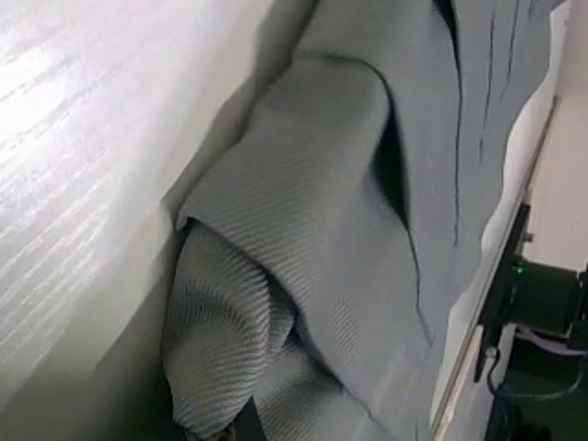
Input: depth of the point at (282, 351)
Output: about 13.4 cm
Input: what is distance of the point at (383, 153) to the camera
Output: about 15.4 cm
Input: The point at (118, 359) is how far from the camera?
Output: about 11.8 cm
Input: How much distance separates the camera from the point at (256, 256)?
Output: about 11.8 cm
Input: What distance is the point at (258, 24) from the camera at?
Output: about 14.5 cm
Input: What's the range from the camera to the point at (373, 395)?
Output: about 16.3 cm
